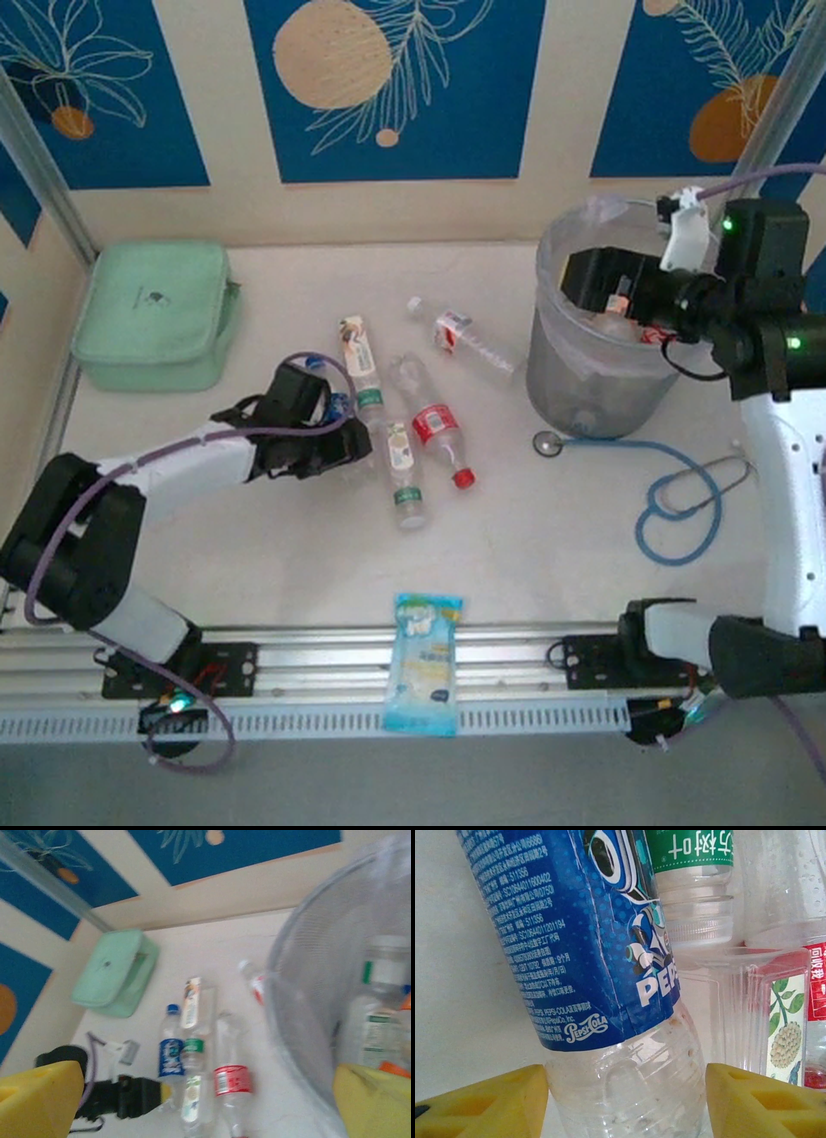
Does the blue-labelled bottle located at (588, 945) lie beyond 4 centimetres of the camera? (Y/N)

Y.

What distance separates the surface at (810, 1045) from the camera? Round it. Tell me briefly.

It's 16 centimetres away.

What's the z-distance of the surface at (568, 933) from the camera? Round it. Tell me briefly.

About 6 centimetres.

If you measured straight from the surface at (810, 1045) to the blue-labelled bottle located at (588, 945) with a ruler, what would you get? Round it. Tell me briefly.

The distance is about 17 centimetres.

How much distance separates the camera from the surface at (417, 940)? Round it. Tell me briefly.

The depth is 9 centimetres.

how far between the surface at (568, 933) and the surface at (677, 1005)
Round it. Tell me briefly.

Around 4 centimetres.

Give the depth of the surface at (677, 1005) relative to the camera. Round it. Tell me briefly.

8 centimetres from the camera.

